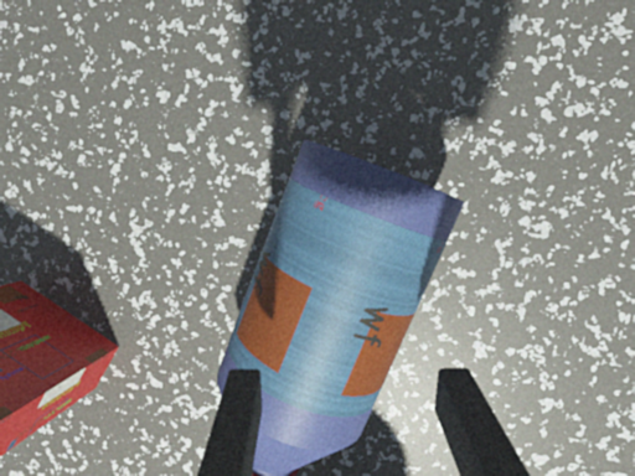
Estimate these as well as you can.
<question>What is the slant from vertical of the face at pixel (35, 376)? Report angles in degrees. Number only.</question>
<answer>0</answer>
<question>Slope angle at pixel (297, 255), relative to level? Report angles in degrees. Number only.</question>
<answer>29</answer>
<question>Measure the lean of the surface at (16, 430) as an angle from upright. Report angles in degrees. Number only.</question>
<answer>0</answer>
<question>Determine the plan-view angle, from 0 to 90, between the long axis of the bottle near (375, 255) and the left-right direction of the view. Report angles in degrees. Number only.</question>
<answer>69</answer>
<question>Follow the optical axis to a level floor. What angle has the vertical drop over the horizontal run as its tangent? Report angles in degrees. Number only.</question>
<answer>79</answer>
